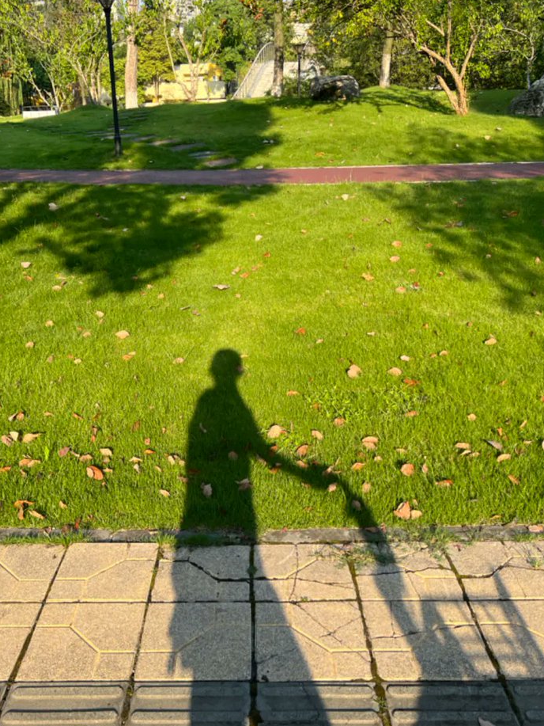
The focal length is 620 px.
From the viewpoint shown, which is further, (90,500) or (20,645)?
(90,500)

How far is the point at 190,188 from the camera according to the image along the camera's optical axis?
11.9m

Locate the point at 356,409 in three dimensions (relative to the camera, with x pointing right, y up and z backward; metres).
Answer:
(0.71, -0.40, -5.31)

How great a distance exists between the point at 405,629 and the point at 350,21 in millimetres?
19853

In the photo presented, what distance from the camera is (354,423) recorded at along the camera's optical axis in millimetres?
5133

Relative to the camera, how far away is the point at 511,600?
137 inches

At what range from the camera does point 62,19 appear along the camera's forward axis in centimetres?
3581

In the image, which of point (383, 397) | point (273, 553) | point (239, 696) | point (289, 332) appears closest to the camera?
point (239, 696)

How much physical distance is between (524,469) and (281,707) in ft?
8.61

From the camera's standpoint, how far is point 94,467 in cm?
457

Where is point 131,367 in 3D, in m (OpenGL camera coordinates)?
(-1.38, -0.05, -5.99)

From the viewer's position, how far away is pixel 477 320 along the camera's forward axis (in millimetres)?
6822

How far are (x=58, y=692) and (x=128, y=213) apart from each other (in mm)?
8631

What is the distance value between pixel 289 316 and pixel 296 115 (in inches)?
703

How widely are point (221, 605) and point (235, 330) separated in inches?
147

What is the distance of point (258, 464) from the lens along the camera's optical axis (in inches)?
183

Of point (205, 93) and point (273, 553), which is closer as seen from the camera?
point (273, 553)

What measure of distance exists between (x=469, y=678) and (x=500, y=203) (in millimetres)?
8814

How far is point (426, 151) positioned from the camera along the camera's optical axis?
54.8 feet

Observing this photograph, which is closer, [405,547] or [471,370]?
[405,547]

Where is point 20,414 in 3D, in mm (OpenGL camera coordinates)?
(-2164, -443, -5226)

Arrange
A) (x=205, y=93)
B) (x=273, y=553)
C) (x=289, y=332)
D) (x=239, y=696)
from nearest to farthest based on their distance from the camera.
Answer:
(x=239, y=696) < (x=273, y=553) < (x=289, y=332) < (x=205, y=93)

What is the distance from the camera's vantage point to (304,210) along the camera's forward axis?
10.4 m
